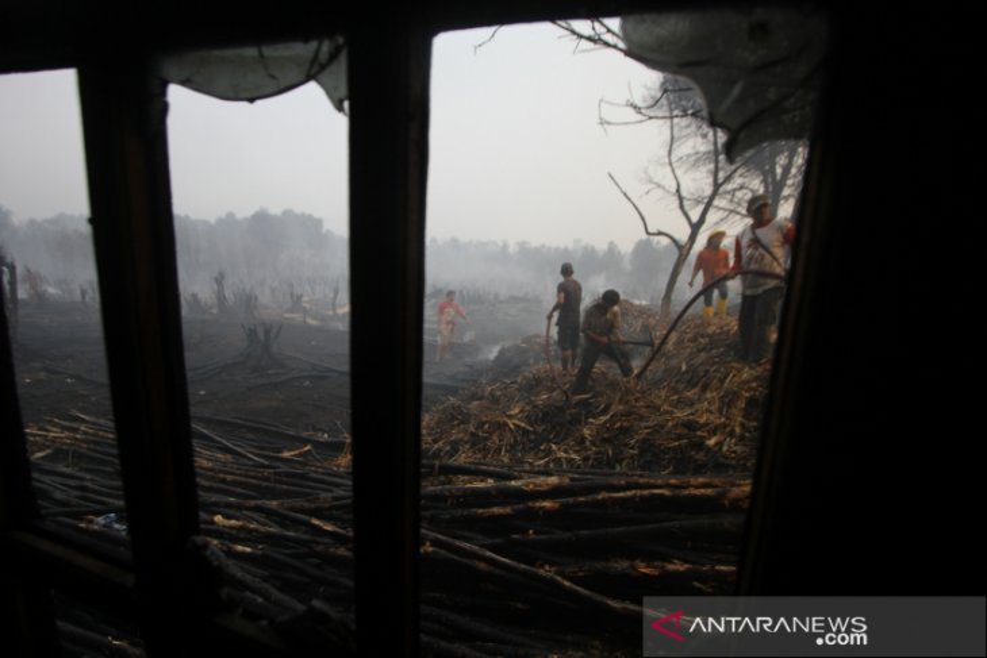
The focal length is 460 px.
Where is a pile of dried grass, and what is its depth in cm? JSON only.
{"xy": [617, 414], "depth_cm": 478.2}
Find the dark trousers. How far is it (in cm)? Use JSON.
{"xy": [757, 323], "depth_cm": 460.7}
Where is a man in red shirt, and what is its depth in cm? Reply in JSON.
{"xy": [757, 288], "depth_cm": 447.0}
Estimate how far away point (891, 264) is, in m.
1.144
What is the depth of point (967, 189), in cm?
111.8
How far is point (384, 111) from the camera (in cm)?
126.9
